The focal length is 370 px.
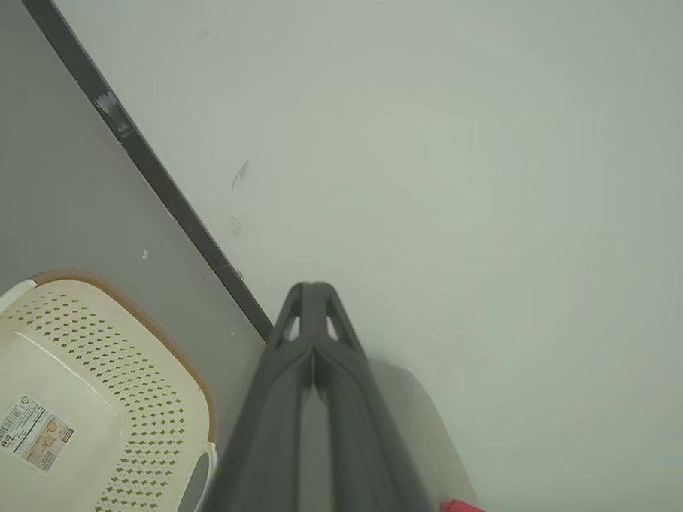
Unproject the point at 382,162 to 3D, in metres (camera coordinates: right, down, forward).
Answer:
(0.062, -0.142, 0.560)

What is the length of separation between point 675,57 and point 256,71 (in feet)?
1.706

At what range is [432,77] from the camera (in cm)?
48.2

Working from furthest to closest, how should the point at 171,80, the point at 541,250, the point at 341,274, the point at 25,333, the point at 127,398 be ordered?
1. the point at 341,274
2. the point at 541,250
3. the point at 171,80
4. the point at 127,398
5. the point at 25,333

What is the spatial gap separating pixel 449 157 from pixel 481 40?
153 mm

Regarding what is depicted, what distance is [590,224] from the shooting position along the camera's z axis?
1.846 feet

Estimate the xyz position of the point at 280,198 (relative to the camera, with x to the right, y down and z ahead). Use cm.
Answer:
(-10.4, -9.7, 62.0)

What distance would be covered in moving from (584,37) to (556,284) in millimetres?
373

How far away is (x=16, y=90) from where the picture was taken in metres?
0.444

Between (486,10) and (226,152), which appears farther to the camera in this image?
(226,152)

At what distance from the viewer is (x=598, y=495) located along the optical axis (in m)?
0.959

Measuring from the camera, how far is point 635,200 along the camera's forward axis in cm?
53.0

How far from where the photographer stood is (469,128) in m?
0.514

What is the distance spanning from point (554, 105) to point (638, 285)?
336 millimetres

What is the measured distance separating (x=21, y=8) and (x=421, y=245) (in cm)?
70.8

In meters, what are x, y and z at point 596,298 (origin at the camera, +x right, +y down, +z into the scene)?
(0.423, 0.071, 0.632)

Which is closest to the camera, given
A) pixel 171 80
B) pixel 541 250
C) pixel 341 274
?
pixel 171 80

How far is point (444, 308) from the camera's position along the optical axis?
70.2 cm

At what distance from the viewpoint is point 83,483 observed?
412 mm

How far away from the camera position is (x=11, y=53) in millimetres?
443

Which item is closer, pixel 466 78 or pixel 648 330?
pixel 466 78

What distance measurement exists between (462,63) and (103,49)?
0.518 meters

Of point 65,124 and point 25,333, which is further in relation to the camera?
point 65,124
